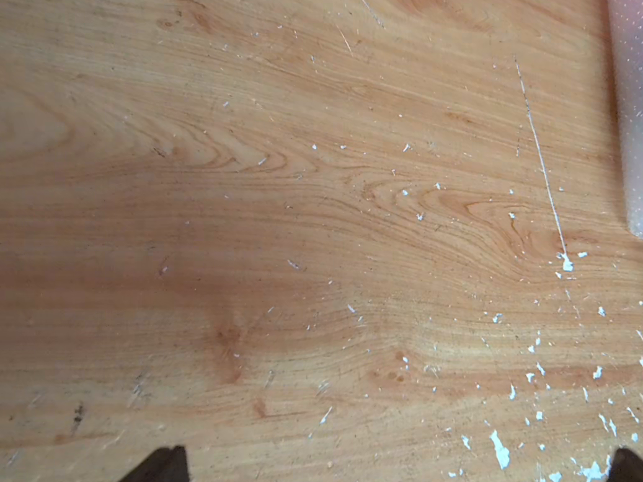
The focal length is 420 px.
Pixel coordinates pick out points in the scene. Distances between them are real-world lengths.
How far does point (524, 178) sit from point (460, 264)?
0.319ft

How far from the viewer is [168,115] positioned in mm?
236

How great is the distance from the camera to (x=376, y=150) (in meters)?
0.27

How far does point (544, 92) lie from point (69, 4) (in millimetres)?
335

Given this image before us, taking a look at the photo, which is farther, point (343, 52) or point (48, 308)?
point (343, 52)

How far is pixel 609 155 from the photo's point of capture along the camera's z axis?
13.31 inches

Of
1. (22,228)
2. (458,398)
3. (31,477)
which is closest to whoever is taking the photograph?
(31,477)

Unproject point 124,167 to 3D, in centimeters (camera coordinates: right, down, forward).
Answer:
(-9.1, -3.4, 22.2)

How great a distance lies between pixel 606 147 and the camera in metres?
0.34

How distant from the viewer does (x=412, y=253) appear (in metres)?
0.25

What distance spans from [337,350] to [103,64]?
0.18 m

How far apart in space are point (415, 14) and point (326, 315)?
0.750ft

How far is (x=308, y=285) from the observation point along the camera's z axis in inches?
9.05

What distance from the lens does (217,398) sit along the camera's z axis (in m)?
0.20

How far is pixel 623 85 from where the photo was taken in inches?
13.56

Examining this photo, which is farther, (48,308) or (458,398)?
(458,398)

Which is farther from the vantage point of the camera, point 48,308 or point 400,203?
point 400,203

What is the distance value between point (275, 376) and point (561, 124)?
0.30 meters

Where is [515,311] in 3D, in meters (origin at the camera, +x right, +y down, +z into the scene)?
(0.131, 0.044, 0.261)

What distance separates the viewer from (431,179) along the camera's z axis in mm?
272

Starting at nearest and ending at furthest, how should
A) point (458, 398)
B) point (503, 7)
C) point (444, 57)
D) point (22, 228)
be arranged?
point (22, 228)
point (458, 398)
point (444, 57)
point (503, 7)

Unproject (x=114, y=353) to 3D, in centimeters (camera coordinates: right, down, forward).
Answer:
(-8.5, 4.5, 19.9)

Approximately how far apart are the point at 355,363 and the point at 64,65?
0.20 metres
